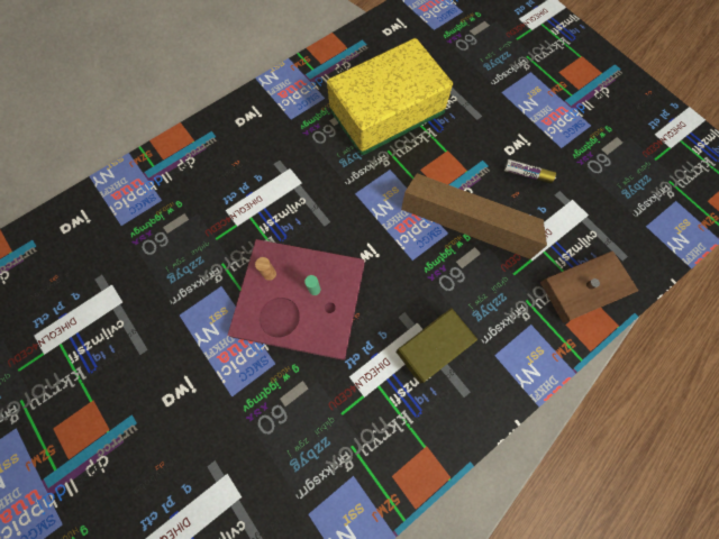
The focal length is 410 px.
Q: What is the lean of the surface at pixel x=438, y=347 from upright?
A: Around 90 deg.
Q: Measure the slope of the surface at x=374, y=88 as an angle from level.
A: Around 0 deg.
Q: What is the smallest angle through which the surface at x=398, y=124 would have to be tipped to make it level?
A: Around 90 deg.
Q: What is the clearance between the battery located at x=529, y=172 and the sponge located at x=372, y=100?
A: Around 0.077 m.
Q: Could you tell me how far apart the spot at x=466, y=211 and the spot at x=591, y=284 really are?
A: Around 0.114 m.
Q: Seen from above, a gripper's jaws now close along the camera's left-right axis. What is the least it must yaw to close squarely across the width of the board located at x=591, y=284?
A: Around 68 deg.
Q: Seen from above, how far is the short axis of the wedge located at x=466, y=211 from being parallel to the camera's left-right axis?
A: Around 66 deg.
